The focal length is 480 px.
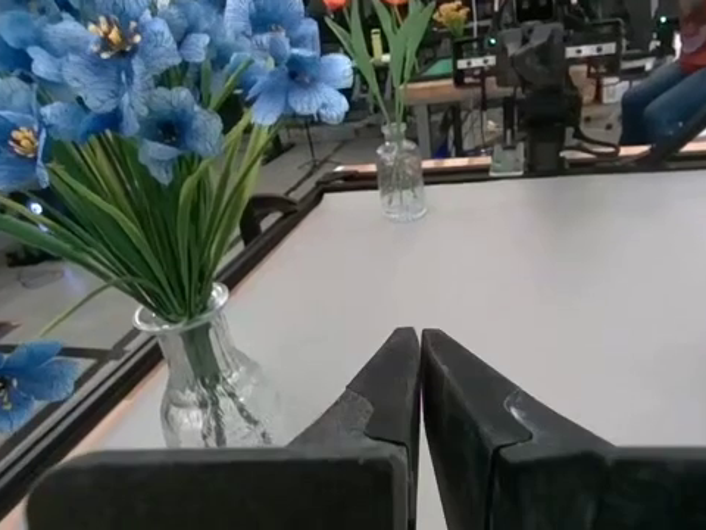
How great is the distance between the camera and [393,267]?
55.1cm

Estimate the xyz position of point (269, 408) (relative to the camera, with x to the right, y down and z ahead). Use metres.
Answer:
(-0.051, 0.088, 0.293)

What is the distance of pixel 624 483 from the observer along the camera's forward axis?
0.034 meters

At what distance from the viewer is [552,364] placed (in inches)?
14.33

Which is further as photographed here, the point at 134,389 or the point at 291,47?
the point at 134,389

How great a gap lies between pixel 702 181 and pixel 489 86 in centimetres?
32.1

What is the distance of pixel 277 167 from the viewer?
13.899 feet

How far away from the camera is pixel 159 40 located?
0.146 meters

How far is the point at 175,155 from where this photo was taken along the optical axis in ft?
0.576

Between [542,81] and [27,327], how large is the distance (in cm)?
274.4

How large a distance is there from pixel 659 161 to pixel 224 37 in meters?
0.672

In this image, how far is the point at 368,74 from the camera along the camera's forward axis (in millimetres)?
596

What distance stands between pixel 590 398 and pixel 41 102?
1.151 feet

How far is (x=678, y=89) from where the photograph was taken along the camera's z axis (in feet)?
6.620

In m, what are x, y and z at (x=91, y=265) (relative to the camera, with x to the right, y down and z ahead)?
(-0.118, 0.000, 0.219)

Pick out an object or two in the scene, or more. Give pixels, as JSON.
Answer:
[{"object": "clear glass vase", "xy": [205, 386]}]

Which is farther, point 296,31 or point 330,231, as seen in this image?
point 330,231

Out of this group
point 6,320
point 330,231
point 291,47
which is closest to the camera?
point 291,47
